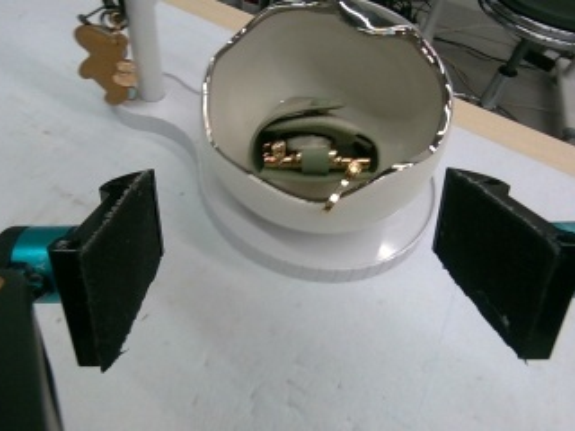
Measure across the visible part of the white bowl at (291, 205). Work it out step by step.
Physical size ≈ 12.1 cm
Edge pixels: (202, 116), (451, 116)
Apparent size = 451 − 202 = 249 px
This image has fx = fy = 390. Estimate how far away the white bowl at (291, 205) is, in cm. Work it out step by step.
Depth = focal length × physical size ÷ apparent size = 390 × 12.1 ÷ 249 = 19.0 cm
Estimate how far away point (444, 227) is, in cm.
10.9
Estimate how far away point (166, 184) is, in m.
0.265
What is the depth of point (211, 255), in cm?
23.6
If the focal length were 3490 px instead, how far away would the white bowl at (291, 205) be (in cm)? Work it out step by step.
Depth = focal length × physical size ÷ apparent size = 3490 × 12.1 ÷ 249 = 169.6 cm
